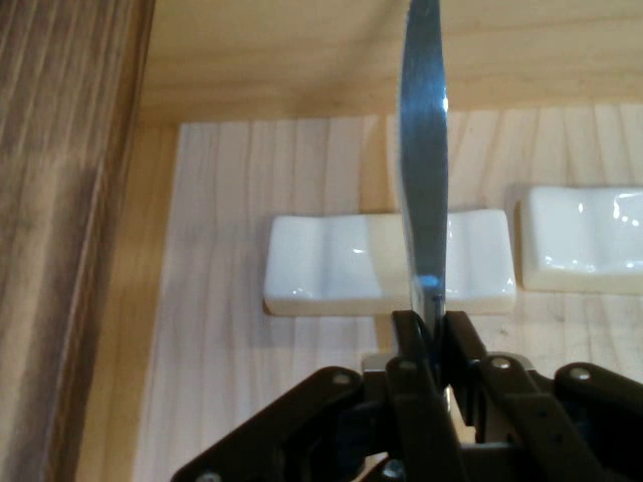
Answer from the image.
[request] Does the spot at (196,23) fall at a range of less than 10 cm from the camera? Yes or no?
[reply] No
